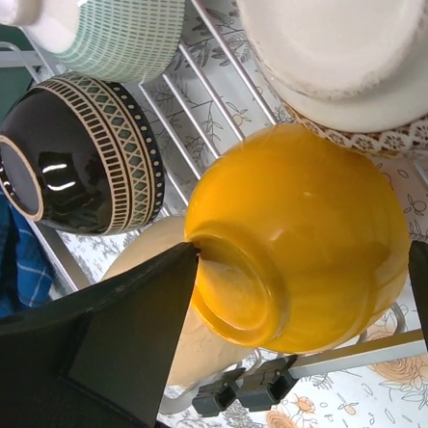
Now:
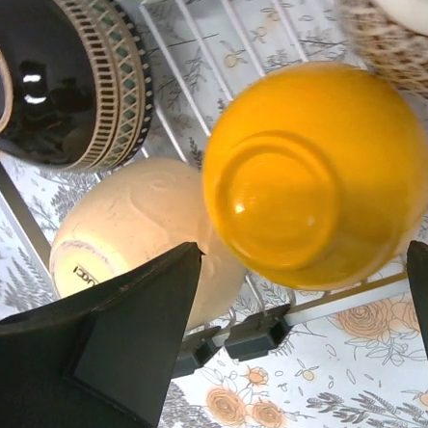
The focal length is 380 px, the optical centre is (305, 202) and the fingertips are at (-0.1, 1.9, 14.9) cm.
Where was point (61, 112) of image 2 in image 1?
[92, 190]
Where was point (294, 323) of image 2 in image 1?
[299, 376]
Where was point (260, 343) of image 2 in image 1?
[262, 398]
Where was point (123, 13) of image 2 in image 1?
[125, 96]
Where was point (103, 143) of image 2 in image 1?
[123, 213]
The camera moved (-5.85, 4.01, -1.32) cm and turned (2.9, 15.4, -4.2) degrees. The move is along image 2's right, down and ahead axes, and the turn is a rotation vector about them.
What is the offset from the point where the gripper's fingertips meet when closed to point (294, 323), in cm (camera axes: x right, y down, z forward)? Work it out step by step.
Same point in image 1: (299, 376)
Lens distortion: small
Corrected for the turn = (299, 376) rotated by (-2.9, -15.4, 4.2) degrees = (178, 404)
Parallax in x = 178 - 294 = -116 px
Pixels from centre = 178 - 305 = -127 px
Depth = (focal length * move right - pixels from centre * move ahead) / parallax = (380 * (-5.85) - (-127) * (-1.32)) / (-116) = (-2223 - 167.64) / (-116) = -2390.64 / (-116) = 20.6 cm
Right of the camera = (x - centre x) * depth / focal length = (294 - 305) * 20.6 / 380 = -0.6 cm
Down from the camera = (y - centre y) * depth / focal length = (323 - 202) * 20.6 / 380 = 6.6 cm
Offset = (right, down, depth) - fingertips = (-0.6, 6.6, 20.6) - (-0.1, 1.9, 14.9) = (-0.5, 4.7, 5.7) cm
Would the fingertips close on that exact spot? no
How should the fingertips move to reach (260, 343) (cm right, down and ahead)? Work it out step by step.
Same point in image 1: (262, 398)
Lens distortion: small
Corrected for the turn = (262, 398) rotated by (-2.9, -15.4, 4.2) degrees = (132, 432)
Parallax in x = 132 - 260 = -128 px
Pixels from centre = 132 - 305 = -173 px
Depth = (focal length * move right - pixels from centre * move ahead) / parallax = (380 * (-5.85) - (-173) * (-1.32)) / (-128) = (-2223 - 228.36) / (-128) = -2451.36 / (-128) = 19.2 cm
Right of the camera = (x - centre x) * depth / focal length = (260 - 305) * 19.2 / 380 = -2.3 cm
Down from the camera = (y - centre y) * depth / focal length = (343 - 202) * 19.2 / 380 = 7.1 cm
Offset = (right, down, depth) - fingertips = (-2.3, 7.1, 19.2) - (-0.1, 1.9, 14.9) = (-2.2, 5.2, 4.3) cm
Would the fingertips close on that exact spot? no
